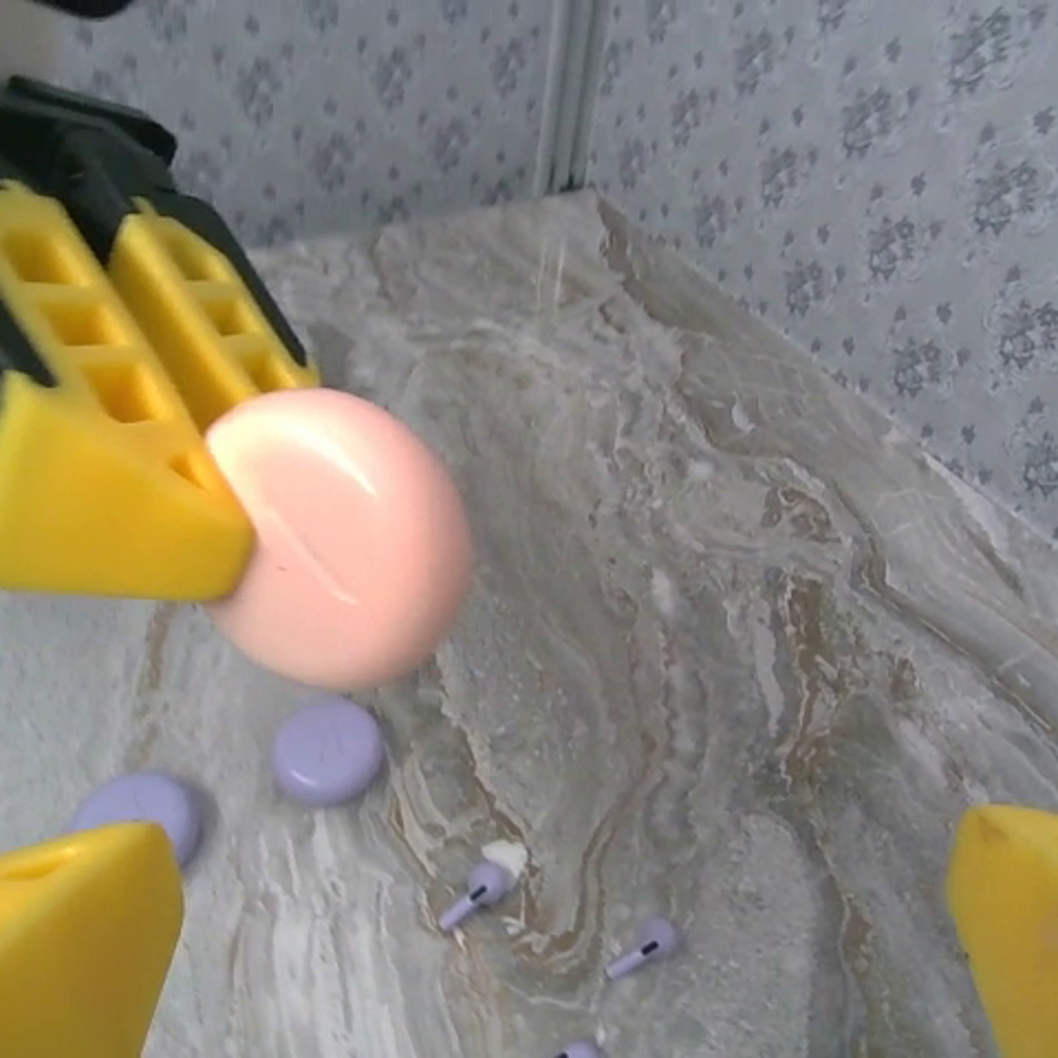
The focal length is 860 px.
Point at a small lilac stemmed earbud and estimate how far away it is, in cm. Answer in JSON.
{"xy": [490, 882], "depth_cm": 35.6}
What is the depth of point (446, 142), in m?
0.797
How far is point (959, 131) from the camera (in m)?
0.543
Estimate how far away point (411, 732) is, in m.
0.408
